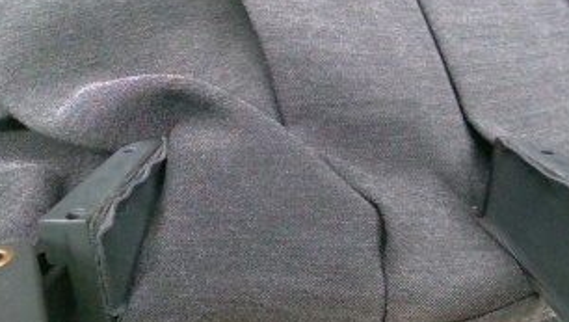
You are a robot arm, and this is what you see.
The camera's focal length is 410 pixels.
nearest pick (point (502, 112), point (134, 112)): Point (134, 112)
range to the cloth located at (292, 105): 4in
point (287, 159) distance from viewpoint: 4in
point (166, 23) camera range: 4in
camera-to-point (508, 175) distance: 4in
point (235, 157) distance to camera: 4in
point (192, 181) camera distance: 4in
